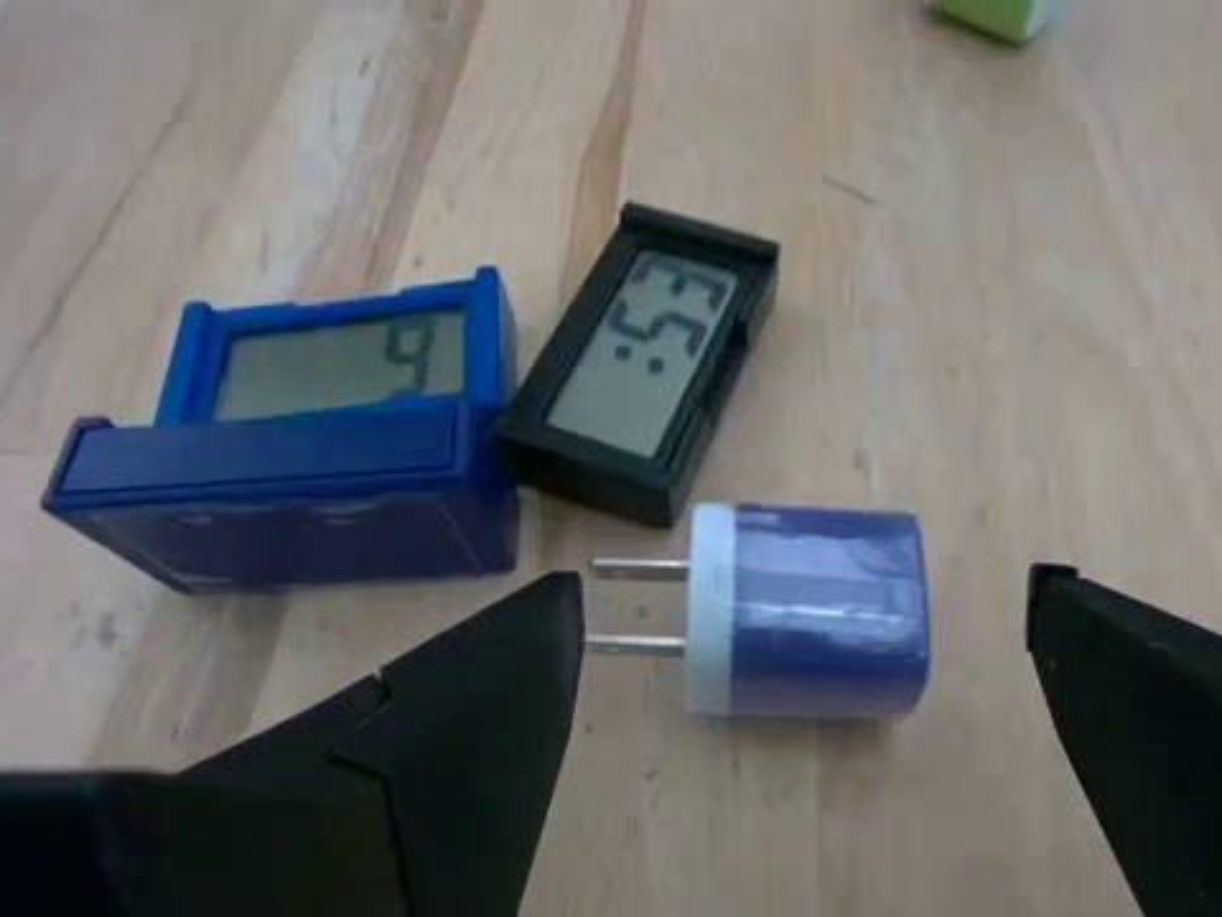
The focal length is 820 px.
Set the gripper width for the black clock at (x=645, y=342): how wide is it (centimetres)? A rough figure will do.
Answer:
Approx. 3 cm.
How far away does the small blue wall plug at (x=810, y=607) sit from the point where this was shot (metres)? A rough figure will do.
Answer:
Approx. 0.12 m.
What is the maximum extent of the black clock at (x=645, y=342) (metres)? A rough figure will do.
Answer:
Approx. 0.06 m.
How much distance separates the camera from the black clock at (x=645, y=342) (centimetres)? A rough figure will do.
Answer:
Approx. 16 cm.
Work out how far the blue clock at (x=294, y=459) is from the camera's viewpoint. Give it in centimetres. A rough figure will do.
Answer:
Approx. 12 cm.
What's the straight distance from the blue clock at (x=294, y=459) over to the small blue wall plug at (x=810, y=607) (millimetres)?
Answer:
Approx. 79 mm.
